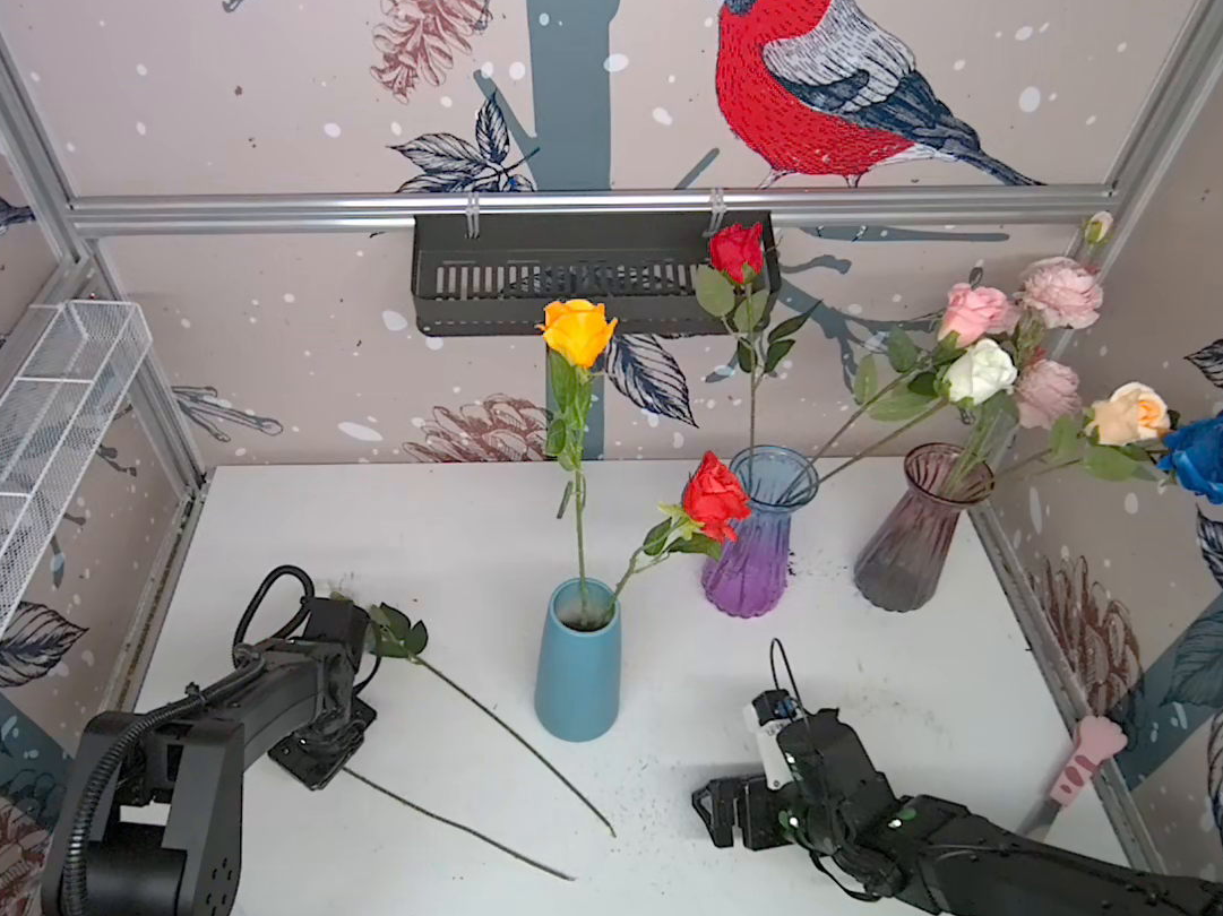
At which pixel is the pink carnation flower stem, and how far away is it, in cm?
(1047, 392), 86.3 cm
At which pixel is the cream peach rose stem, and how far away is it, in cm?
(1116, 435), 69.0 cm
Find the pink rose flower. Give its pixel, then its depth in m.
(971, 314), 0.775 m
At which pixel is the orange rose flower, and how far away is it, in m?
(574, 331), 0.733 m
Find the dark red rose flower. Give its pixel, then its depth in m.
(732, 285), 0.870 m
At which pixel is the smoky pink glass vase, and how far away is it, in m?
(902, 558), 1.014 m
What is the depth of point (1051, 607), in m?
1.113
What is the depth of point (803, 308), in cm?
110.4
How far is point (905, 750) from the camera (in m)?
0.953
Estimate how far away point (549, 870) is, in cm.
85.5
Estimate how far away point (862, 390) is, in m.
0.870
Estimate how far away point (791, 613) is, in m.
1.078
